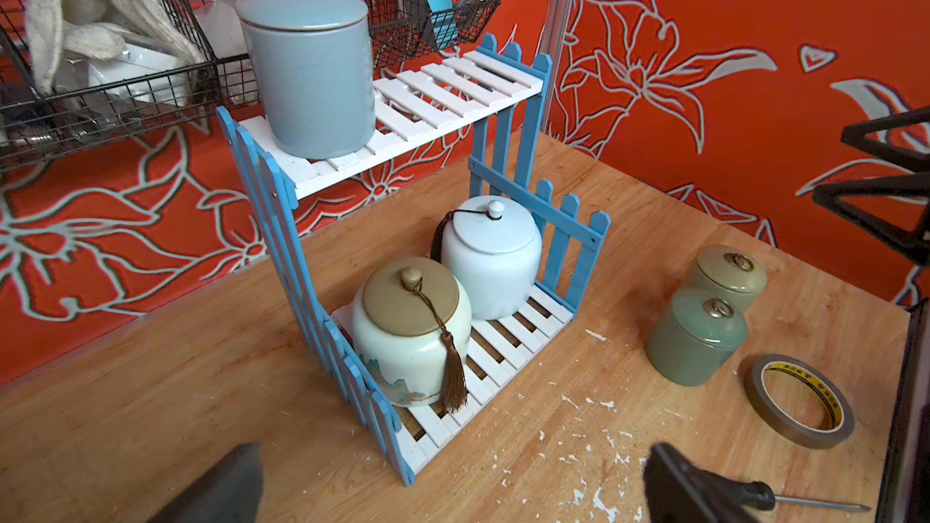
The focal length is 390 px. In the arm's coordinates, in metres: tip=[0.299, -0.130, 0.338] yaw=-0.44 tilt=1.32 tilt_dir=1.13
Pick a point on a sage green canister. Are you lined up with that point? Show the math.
Sage green canister: pixel (701, 330)
Where the gripper would land if it went straight down: below the image
Gap right in the image: about 0.279 m
Gap up in the image: about 0.219 m
Image right, in the arm's axes = (cos(yaw), sin(yaw)) = (cos(-0.44), sin(-0.44)) = (0.905, -0.426)
Image up, in the arm's axes = (-sin(yaw), cos(yaw)) = (0.426, 0.905)
Move = gap right * image right + gap up * image up = 0.279 * (0.905, -0.426) + 0.219 * (0.426, 0.905) = (0.346, 0.079) m
Target = tip + move = (0.299, -0.130) + (0.346, 0.079) = (0.645, -0.051) m
Length of the move = sqrt(0.346^2 + 0.079^2) = 0.355 m
Lined up (within 0.02 m)? 0.355 >= 0.02, so no
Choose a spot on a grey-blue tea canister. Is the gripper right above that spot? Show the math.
Grey-blue tea canister: pixel (302, 19)
Where the gripper would land if it went straight down: below the image
Gap right in the image: about -0.084 m
Gap up in the image: about 0.202 m
Image right, in the arm's axes = (cos(yaw), sin(yaw)) = (cos(-0.44), sin(-0.44)) = (0.905, -0.426)
Image up, in the arm's axes = (-sin(yaw), cos(yaw)) = (0.426, 0.905)
Move = gap right * image right + gap up * image up = -0.084 * (0.905, -0.426) + 0.202 * (0.426, 0.905) = (0.010, 0.219) m
Target = tip + move = (0.299, -0.130) + (0.010, 0.219) = (0.309, 0.089) m
Length of the move = sqrt(0.010^2 + 0.219^2) = 0.219 m
Lined up (within 0.02 m)? 0.219 >= 0.02, so no
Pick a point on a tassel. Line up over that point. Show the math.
Tassel: pixel (455, 392)
Where the gripper would land if it went straight down: below the image
Gap right in the image: about 0.014 m
Gap up in the image: about 0.163 m
Image right, in the arm's axes = (cos(yaw), sin(yaw)) = (cos(-0.44), sin(-0.44)) = (0.905, -0.426)
Image up, in the arm's axes = (-sin(yaw), cos(yaw)) = (0.426, 0.905)
Move = gap right * image right + gap up * image up = 0.014 * (0.905, -0.426) + 0.163 * (0.426, 0.905) = (0.082, 0.142) m
Target = tip + move = (0.299, -0.130) + (0.082, 0.142) = (0.381, 0.012) m
Length of the move = sqrt(0.082^2 + 0.142^2) = 0.164 m
Lined up already (within 0.02 m)? 0.164 >= 0.02, so no
